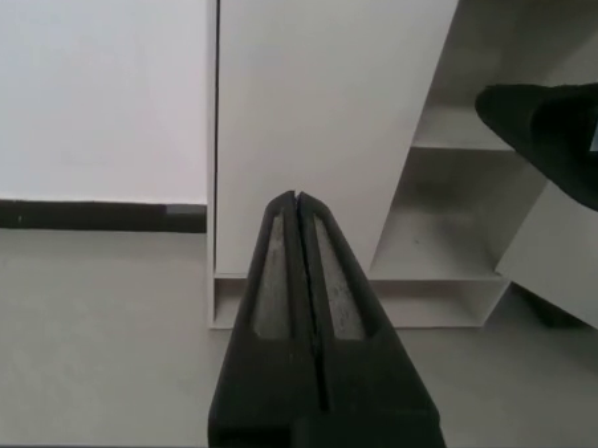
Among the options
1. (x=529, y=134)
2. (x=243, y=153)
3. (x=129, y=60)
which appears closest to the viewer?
(x=529, y=134)

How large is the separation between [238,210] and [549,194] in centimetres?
40.5

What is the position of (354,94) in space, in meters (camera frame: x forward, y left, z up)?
(0.472, -0.058, 0.139)

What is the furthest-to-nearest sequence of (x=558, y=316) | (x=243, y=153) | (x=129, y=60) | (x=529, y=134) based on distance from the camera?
(x=558, y=316) → (x=129, y=60) → (x=243, y=153) → (x=529, y=134)

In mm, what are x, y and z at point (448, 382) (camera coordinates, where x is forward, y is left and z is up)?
(706, -235, -251)

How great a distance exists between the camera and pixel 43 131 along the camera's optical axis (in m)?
0.683

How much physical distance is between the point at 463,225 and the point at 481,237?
35mm

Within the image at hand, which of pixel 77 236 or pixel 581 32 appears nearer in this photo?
pixel 581 32

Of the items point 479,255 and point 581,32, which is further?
point 479,255

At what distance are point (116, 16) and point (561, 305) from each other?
0.770m

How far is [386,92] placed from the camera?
475 millimetres

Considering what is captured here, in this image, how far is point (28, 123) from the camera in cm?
67.2

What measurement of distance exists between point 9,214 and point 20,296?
0.171 metres

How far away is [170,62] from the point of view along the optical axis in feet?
2.149

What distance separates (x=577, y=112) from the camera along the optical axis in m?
0.373

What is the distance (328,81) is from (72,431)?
0.540m

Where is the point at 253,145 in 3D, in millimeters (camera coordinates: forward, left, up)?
(489, 53, 90)

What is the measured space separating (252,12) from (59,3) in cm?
37.0

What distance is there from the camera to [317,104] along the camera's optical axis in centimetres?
47.1

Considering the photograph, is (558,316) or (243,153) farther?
(558,316)

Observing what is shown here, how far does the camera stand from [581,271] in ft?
2.022

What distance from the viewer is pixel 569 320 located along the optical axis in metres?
0.822

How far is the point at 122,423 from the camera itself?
22.02 inches
